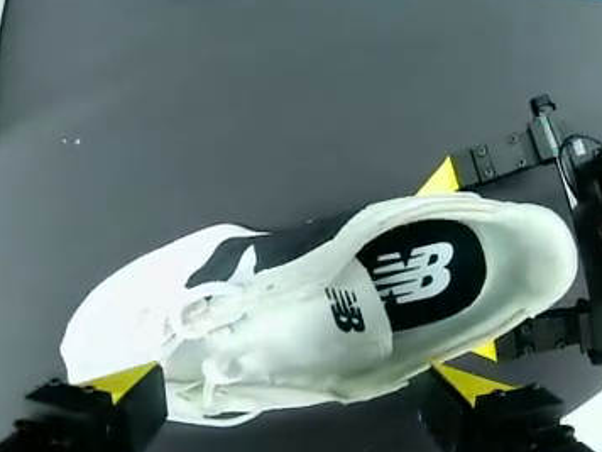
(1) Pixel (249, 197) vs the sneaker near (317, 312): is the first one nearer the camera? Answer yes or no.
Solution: no
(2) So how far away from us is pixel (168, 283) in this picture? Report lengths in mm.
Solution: 178 mm
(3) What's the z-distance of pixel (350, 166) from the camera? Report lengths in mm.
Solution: 236 mm
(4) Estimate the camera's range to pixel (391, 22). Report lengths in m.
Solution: 0.247 m
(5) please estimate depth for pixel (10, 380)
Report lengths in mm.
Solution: 225 mm
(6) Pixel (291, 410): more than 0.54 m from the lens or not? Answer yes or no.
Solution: no
